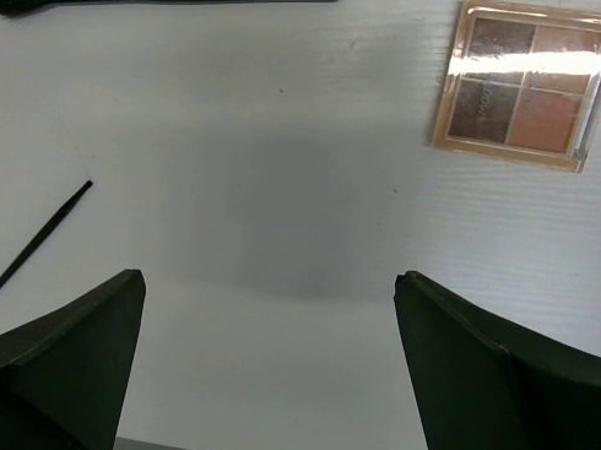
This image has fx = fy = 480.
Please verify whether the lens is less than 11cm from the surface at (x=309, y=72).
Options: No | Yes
No
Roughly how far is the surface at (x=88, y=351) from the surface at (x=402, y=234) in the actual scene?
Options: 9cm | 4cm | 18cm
18cm
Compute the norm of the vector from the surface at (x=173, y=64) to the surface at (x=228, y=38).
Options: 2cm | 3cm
3cm
